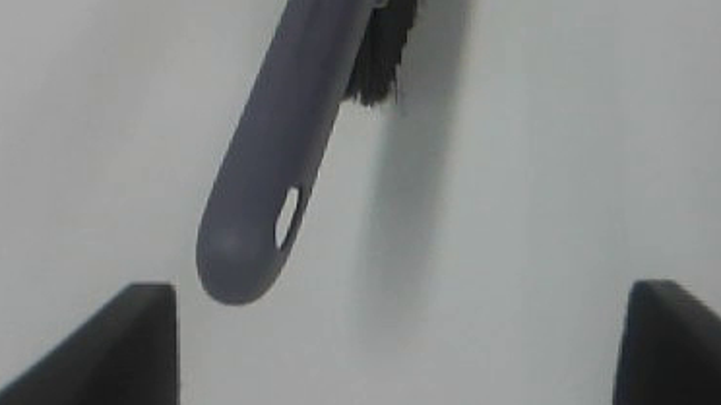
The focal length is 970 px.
**What left-right shift would put the TCP in line with the brush handle seen at x=270, y=165? Round it.**
Best guess: 4 cm left.

**Could you estimate how far the brush handle seen at x=270, y=165 is from the camera? Round it.**
Looks like 31 cm.

